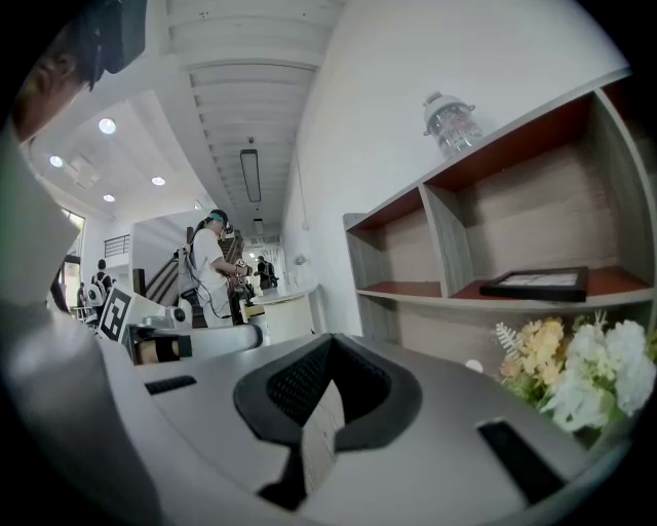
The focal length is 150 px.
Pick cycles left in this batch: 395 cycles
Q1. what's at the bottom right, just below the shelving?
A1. White and yellow flowers

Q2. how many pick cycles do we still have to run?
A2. There are 395 cycles left in this batch.

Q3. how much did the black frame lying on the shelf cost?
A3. Can't tell from a photo

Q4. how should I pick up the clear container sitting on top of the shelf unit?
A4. Grip it gently around the body and keep it upright while lifting it clear of the shelf.

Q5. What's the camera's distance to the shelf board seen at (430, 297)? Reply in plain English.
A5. The shelf board seen at (430, 297) appears at a camera distance of 25 centimetres.

